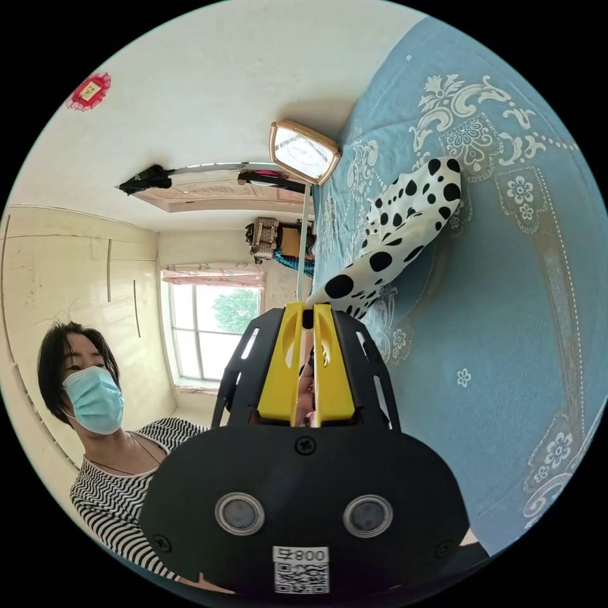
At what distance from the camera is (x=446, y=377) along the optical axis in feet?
0.71

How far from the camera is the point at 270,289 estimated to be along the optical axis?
12.262 feet

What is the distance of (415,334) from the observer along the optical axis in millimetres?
301

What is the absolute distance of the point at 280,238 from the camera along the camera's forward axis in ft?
8.93

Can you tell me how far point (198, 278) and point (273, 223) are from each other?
2.20 metres

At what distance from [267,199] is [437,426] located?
260.7 centimetres

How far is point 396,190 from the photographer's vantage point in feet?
1.00

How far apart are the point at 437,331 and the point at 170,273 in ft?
15.37

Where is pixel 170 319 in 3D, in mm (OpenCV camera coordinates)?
(-3576, 238, 3887)

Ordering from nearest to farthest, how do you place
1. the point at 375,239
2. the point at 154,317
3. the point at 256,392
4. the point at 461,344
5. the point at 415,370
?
1. the point at 256,392
2. the point at 461,344
3. the point at 415,370
4. the point at 375,239
5. the point at 154,317

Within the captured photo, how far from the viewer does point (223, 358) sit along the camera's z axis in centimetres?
427.9

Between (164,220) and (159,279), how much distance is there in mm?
1692

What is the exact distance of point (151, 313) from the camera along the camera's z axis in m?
3.31

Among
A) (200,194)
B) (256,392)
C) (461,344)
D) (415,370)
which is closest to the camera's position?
(256,392)

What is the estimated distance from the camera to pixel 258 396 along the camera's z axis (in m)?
0.06

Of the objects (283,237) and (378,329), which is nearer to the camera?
(378,329)

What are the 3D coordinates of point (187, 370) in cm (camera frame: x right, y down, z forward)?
(-350.1, 177.5, 439.2)

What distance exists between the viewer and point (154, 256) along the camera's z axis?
3.12 meters

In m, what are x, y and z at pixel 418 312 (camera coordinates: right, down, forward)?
(0.210, 0.004, 0.295)

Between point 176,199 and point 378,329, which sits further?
point 176,199

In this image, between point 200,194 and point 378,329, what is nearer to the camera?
point 378,329

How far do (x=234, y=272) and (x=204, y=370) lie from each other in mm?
2977

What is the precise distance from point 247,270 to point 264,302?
77.6cm
